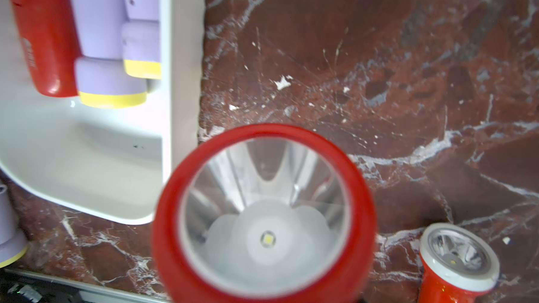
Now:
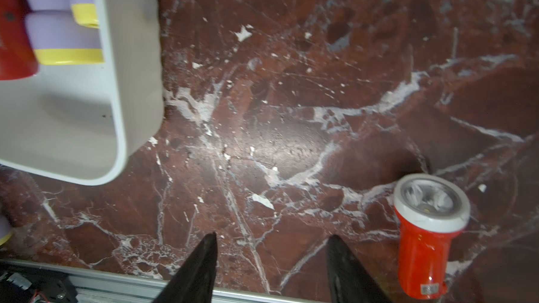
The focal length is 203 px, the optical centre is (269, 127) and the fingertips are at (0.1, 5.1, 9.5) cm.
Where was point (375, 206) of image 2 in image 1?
[398, 249]
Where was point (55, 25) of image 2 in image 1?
[99, 72]
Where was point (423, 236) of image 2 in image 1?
[448, 288]
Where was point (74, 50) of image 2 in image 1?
[115, 96]
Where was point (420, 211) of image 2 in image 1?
[449, 266]
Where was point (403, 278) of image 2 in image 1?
out of view
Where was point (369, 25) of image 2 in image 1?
[407, 85]
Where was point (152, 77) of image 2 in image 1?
[193, 120]
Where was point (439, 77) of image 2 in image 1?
[472, 137]
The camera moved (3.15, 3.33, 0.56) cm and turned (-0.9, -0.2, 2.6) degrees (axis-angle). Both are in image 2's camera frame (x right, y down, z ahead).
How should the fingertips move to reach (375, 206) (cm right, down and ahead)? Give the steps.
In image 1: (398, 249)
Lens distortion: small, but non-square pixels can throw off triangulation
Depth ≈ 20.4 cm
Right of the camera ≈ 10.7 cm
Down from the camera ≈ 7.5 cm
Offset = (right, down, depth) - fingertips = (10.7, 7.5, 20.4) - (0.1, 5.1, 9.5) = (10.6, 2.4, 10.9) cm
Between the fingers? no
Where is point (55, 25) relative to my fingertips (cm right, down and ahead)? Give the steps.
In image 1: (99, 72)
Lens distortion: small
Corrected for the turn = (99, 72) rotated by (0.9, 0.2, -2.6) degrees = (97, 77)
Parallax in y = 77 - 25 = 52 px
Pixels from centre = 77 - 127 = -50 px
Depth = (focal length × move down - pixels from centre × move ahead) / parallax = (203 × 3.33 - (-50) × 0.56) / 52 = (675.99 - (-28)) / 52 = 703.99 / 52 = 13.5 cm
Right of the camera ≈ -14.3 cm
Down from the camera ≈ -6.4 cm
Offset = (right, down, depth) - fingertips = (-14.3, -6.4, 13.5) - (0.1, 5.1, 9.5) = (-14.4, -11.5, 4.0) cm
Between the fingers? no
